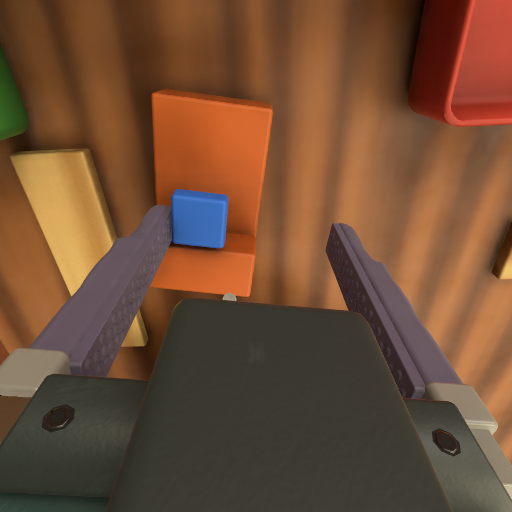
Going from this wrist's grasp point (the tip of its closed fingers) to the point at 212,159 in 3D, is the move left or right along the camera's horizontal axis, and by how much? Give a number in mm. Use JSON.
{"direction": "left", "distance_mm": 21}

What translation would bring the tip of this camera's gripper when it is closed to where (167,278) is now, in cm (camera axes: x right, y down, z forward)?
(-4.8, 2.7, 1.3)

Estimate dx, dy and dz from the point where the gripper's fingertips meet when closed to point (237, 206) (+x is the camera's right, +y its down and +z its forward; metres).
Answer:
(-0.009, -0.014, 0.016)

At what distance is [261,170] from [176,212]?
0.053 metres

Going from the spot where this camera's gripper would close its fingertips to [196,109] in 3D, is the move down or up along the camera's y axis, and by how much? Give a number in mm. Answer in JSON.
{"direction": "up", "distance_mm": 58}

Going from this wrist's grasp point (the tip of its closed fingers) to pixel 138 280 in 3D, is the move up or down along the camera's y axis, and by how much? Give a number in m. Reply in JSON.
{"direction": "down", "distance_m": 0.023}

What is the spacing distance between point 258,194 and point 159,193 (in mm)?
56

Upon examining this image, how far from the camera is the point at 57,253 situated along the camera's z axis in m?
0.221

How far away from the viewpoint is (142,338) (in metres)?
0.263

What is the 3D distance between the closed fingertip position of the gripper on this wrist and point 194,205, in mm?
35

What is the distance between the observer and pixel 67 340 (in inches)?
3.14

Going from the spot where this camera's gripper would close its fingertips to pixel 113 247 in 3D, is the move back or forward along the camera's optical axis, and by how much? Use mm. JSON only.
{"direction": "back", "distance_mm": 47}

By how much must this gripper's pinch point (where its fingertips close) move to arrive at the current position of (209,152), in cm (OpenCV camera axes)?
(-2.2, -4.0, 0.0)

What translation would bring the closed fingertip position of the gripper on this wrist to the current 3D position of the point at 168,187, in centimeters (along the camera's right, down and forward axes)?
(-4.7, -2.4, 1.0)

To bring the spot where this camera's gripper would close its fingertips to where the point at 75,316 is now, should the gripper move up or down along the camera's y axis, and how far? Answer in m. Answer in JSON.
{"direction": "down", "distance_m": 0.030}

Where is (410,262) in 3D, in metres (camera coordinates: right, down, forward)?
(0.112, 0.005, 0.233)

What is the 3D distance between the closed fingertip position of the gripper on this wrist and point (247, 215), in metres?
0.021

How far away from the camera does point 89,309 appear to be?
9.0 cm

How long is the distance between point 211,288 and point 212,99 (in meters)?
0.100

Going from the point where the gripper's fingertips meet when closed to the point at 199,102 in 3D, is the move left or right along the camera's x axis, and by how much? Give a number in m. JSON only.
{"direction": "left", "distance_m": 0.026}
